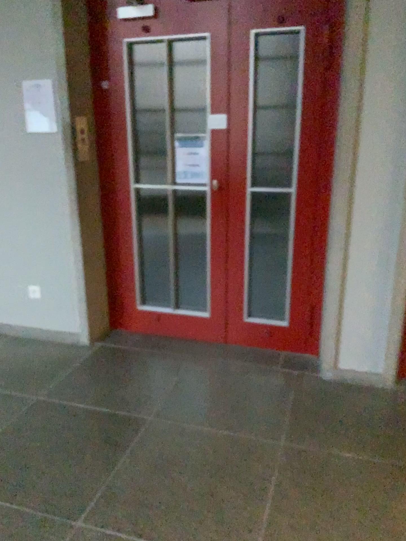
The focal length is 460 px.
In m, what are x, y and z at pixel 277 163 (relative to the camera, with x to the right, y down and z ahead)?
(0.45, -0.61, 2.72)

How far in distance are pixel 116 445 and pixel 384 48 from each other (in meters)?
2.27

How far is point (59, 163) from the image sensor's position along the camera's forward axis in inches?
113

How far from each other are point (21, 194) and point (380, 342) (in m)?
2.43

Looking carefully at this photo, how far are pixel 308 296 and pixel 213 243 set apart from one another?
2.26 feet

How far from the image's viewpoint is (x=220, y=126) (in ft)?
9.05

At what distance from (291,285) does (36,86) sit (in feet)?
6.53

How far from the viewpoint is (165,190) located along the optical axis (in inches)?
118

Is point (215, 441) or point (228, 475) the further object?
point (215, 441)

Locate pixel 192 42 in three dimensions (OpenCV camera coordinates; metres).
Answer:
(-0.06, -1.30, 2.66)

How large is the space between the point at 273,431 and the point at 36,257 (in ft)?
6.36

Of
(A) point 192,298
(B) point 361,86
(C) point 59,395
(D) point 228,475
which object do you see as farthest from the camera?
(A) point 192,298

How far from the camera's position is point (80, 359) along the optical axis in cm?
295

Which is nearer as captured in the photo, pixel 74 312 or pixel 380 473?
pixel 380 473

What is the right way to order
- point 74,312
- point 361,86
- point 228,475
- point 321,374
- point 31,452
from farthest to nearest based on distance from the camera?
point 74,312, point 321,374, point 361,86, point 31,452, point 228,475

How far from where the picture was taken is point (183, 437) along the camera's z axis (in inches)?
86.1

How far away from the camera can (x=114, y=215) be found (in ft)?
10.3

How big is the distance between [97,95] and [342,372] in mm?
2291

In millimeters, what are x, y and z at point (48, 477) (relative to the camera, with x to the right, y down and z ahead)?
(-654, 908, 1944)

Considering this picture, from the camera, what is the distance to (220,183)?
2.85 metres

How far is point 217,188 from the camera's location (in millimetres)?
2865

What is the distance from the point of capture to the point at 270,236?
284 centimetres

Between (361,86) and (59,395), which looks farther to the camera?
(59,395)
